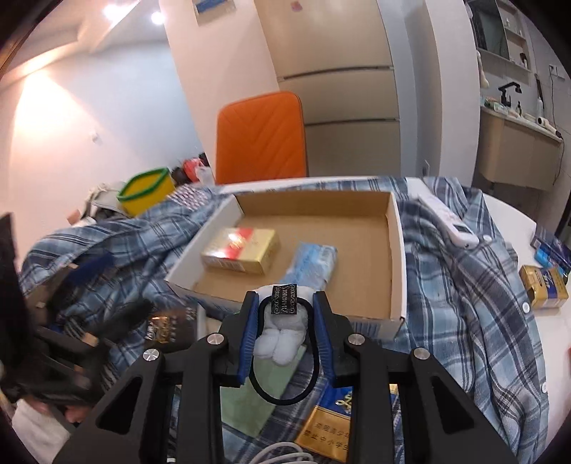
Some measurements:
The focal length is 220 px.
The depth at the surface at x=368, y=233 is 266 mm.
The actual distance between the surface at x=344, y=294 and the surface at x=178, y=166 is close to 3327 mm.
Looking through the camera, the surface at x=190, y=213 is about 403 mm away.
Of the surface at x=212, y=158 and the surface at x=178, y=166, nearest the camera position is the surface at x=212, y=158.
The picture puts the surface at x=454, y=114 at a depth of 684 mm.
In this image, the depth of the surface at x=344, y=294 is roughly 209 mm.
